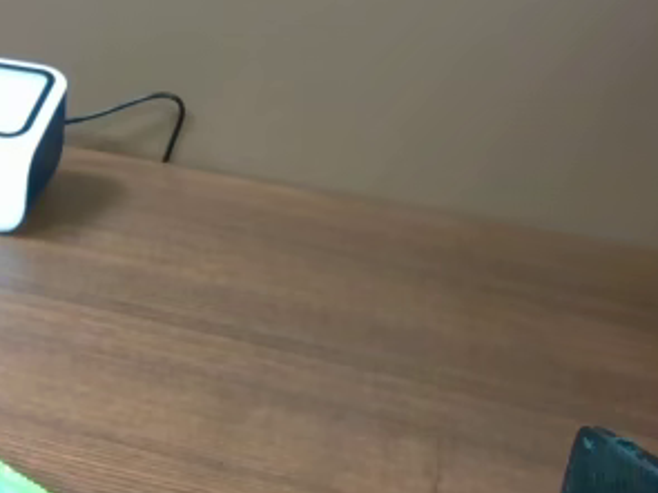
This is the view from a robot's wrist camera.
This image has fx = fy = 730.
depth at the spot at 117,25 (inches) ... 22.6
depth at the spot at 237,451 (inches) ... 13.8
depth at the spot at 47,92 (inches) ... 19.7
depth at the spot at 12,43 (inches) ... 22.8
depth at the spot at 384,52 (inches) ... 22.8
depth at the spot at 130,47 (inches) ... 22.9
